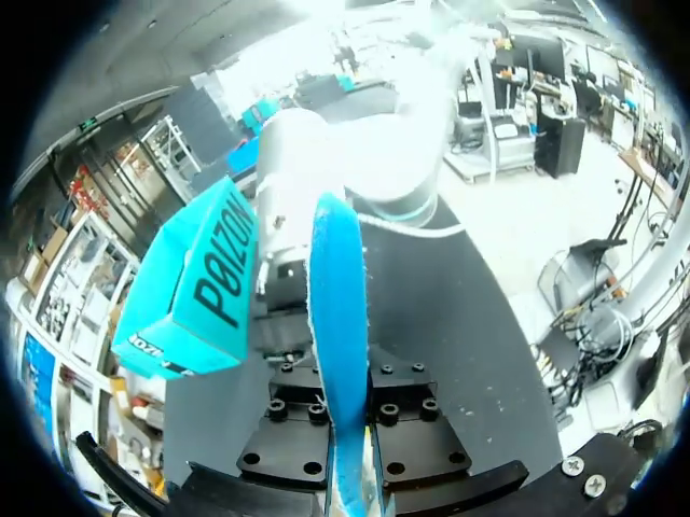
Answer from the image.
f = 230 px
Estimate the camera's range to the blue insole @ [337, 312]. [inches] 2.4 inches.
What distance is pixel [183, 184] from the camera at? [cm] 306.1 centimetres.
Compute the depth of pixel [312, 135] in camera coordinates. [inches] 9.2 inches.
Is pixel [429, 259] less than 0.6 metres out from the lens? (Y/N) Y.
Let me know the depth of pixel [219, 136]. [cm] 126.9 centimetres.
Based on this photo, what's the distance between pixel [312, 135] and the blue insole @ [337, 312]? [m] 0.244 metres.
